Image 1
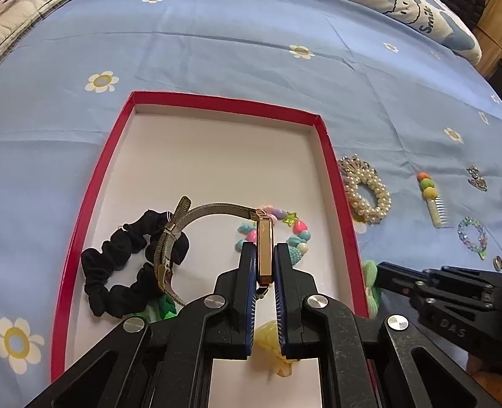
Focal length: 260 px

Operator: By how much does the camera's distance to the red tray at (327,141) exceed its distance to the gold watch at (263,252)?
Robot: 5.7 inches
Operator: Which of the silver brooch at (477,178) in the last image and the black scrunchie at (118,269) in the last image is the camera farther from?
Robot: The silver brooch
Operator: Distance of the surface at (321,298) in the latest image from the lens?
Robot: 3.2 inches
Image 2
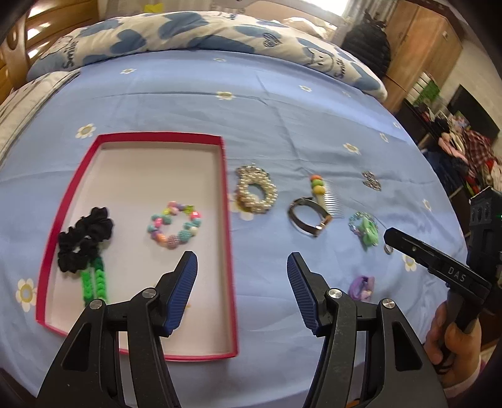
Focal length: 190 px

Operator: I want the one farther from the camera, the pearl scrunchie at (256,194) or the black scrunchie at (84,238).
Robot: The pearl scrunchie
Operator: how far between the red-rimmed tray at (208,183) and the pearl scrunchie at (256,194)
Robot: 2.7 inches
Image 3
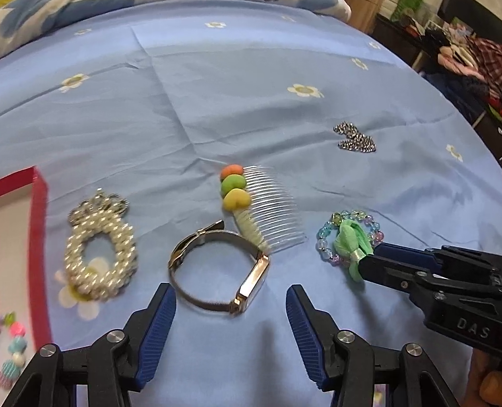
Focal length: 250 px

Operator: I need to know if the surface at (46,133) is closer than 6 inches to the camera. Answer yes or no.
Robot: No
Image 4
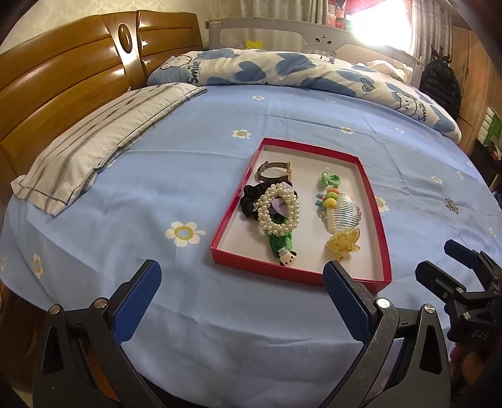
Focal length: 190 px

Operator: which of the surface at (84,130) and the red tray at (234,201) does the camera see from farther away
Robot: The surface at (84,130)
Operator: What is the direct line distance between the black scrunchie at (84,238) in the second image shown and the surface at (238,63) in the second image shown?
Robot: 27.9 inches
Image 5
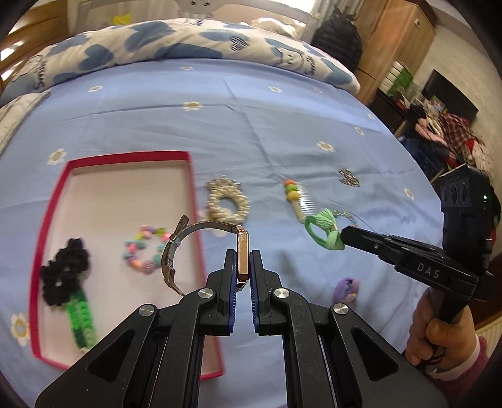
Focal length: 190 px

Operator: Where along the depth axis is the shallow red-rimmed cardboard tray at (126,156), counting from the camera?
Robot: 9.8 inches
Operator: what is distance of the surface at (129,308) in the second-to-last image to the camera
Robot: 2.7 inches
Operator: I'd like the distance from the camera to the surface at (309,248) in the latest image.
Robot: 10.1 inches
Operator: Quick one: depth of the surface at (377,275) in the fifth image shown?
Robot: 9.5 inches
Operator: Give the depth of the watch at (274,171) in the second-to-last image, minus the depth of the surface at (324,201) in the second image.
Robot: 2.3 inches
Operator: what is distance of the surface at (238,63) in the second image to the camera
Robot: 22.3 inches
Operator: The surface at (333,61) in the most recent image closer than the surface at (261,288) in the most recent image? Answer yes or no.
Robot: No
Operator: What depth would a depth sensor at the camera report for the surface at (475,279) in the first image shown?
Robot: 6.5 inches
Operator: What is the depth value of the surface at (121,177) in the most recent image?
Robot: 9.8 inches
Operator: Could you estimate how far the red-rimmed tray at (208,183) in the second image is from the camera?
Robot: 10.3 inches
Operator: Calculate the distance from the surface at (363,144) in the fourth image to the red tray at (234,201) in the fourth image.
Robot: 16.6 inches
